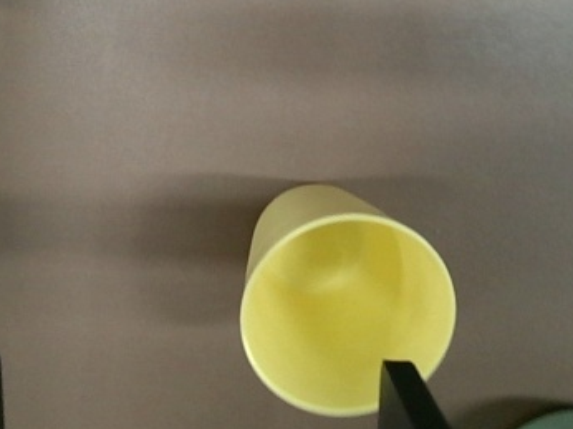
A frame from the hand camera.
Aligning the TCP with the cup seen at (x=350, y=294) requires a shift to the right.
To be level with the cup seen at (x=350, y=294), the gripper must still advance 5 inches.
